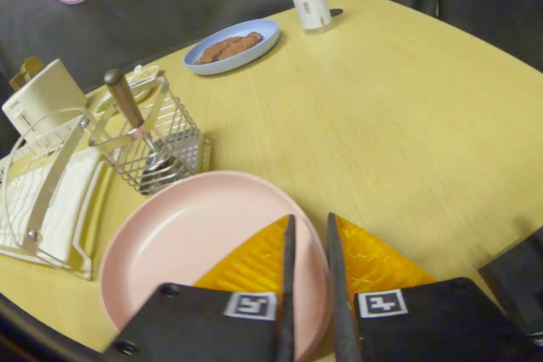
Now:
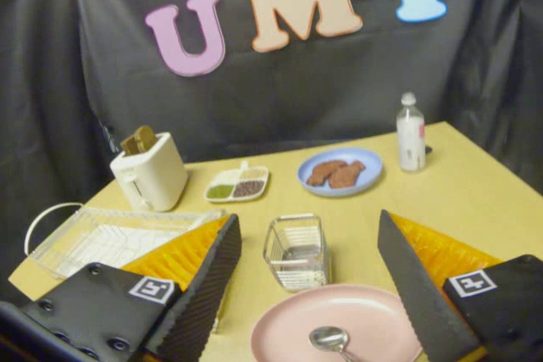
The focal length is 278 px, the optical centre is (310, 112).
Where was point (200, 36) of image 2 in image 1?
out of view
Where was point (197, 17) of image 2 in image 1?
out of view
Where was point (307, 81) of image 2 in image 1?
out of view
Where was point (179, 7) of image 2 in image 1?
out of view
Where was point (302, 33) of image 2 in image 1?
out of view
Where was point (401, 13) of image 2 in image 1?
out of view
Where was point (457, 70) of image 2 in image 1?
out of view
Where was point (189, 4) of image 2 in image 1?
out of view
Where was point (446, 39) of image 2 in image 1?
out of view
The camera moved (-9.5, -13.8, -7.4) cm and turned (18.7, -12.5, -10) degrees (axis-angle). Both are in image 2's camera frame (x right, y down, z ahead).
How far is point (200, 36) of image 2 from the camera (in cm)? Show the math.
In image 1: out of view, so can't triangulate
Depth ≈ 89.9 cm
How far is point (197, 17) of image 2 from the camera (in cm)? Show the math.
In image 1: out of view, so can't triangulate
Depth ≈ 87.9 cm
